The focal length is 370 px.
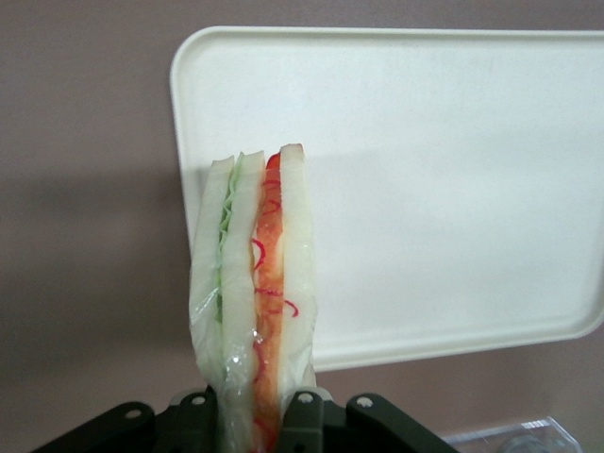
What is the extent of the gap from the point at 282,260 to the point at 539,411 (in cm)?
40.7

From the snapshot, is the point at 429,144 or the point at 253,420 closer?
the point at 253,420

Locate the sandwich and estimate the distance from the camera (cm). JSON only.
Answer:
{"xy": [253, 292], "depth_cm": 12.5}

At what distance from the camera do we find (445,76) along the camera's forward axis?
27.2 cm

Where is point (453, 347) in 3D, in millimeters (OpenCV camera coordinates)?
(140, 110, 343)

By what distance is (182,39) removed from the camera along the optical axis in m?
0.240

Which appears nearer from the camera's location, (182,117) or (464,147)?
(182,117)

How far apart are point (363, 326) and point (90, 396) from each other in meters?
0.238

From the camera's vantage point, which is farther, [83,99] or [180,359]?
[180,359]

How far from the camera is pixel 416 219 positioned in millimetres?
302

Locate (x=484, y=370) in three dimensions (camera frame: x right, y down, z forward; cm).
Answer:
(17.8, 13.8, 36.0)

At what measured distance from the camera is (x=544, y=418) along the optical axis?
1.287 feet

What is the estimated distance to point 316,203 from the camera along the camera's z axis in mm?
285

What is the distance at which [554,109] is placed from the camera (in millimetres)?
293

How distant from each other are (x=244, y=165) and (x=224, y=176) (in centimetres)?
1.0

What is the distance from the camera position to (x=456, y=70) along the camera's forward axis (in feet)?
0.891

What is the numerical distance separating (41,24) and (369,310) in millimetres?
310

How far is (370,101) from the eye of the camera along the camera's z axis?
0.881ft
